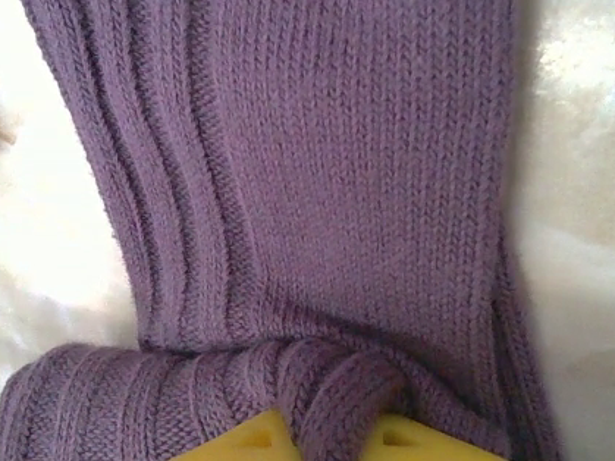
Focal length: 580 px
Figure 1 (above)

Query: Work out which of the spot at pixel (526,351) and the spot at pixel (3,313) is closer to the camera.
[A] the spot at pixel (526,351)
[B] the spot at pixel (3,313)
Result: A
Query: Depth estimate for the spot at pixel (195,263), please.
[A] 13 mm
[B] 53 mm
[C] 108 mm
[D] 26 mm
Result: C
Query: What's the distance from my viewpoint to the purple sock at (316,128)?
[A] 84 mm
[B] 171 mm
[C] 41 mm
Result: A
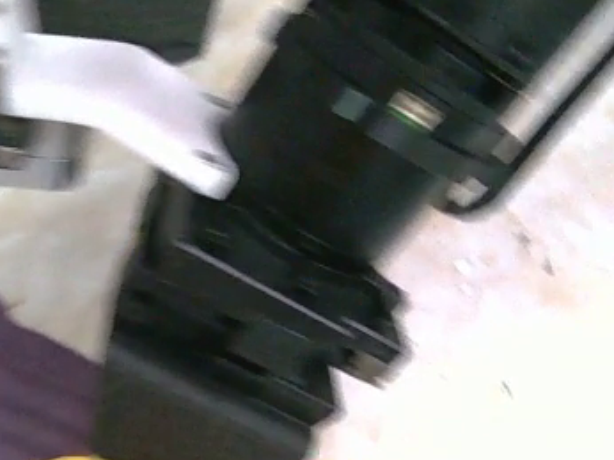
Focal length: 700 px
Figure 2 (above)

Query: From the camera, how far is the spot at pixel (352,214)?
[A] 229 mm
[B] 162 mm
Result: B
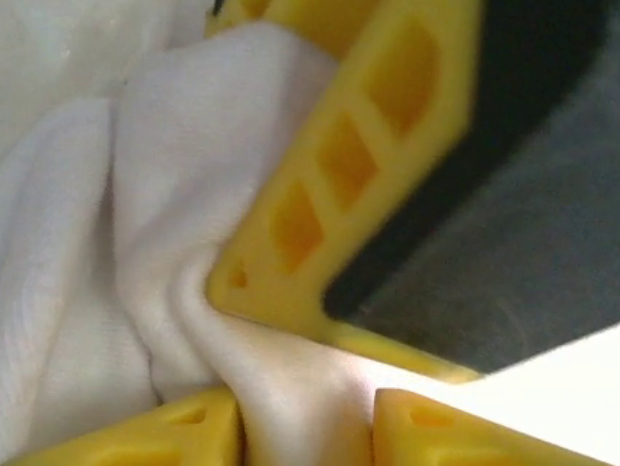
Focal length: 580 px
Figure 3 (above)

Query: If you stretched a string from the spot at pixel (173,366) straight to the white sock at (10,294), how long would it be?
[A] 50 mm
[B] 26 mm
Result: B
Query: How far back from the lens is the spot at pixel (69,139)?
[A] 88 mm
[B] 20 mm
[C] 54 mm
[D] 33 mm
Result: A
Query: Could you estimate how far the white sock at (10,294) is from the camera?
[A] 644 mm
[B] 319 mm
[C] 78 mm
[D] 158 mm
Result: C
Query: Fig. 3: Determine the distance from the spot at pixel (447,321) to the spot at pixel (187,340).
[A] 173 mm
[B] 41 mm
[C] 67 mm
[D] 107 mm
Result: B
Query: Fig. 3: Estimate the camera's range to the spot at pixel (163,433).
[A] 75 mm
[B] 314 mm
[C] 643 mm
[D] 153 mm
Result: A
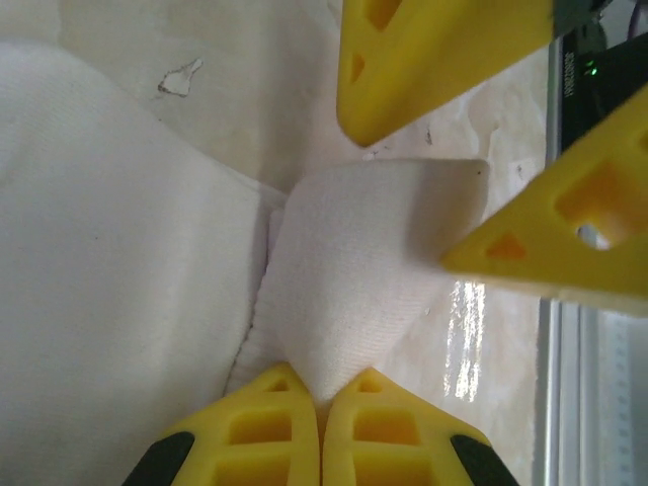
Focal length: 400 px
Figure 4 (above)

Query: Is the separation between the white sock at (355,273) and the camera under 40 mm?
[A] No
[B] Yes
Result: A
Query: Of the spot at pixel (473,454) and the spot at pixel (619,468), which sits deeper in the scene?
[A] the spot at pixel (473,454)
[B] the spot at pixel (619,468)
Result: B
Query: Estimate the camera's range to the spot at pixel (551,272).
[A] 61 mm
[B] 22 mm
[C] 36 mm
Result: A
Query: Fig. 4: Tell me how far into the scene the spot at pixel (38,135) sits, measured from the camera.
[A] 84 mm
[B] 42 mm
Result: A
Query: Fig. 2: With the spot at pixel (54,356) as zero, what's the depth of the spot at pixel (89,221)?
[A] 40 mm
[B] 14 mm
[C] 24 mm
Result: A
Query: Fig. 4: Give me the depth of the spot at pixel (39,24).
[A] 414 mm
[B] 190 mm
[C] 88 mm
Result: C
